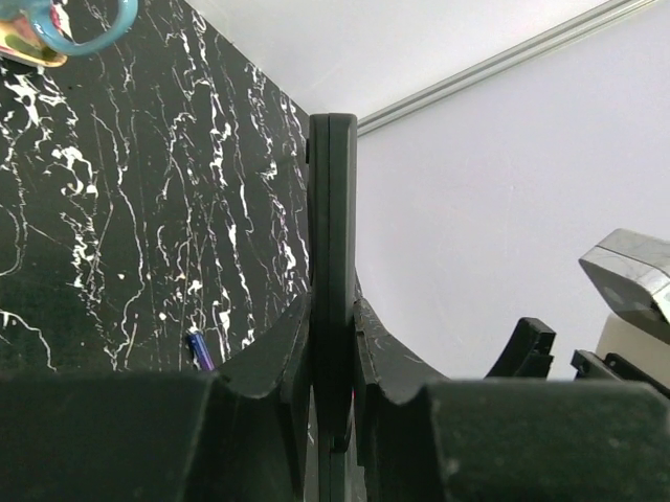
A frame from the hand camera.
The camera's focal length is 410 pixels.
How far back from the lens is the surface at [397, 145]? roughly 0.904 m
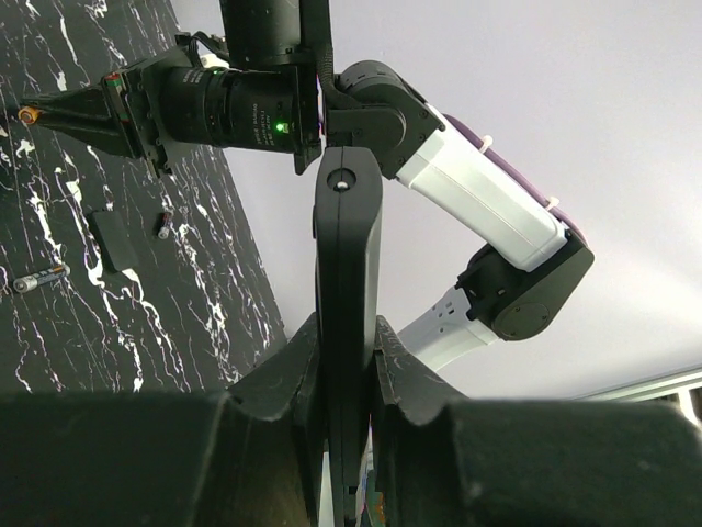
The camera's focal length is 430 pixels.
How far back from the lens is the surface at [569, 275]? roughly 0.401 m
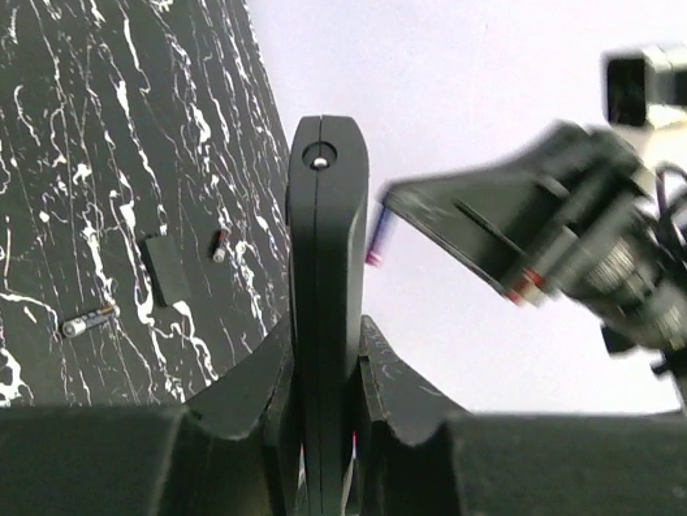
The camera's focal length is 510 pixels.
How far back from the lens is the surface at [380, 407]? roughly 0.082 m
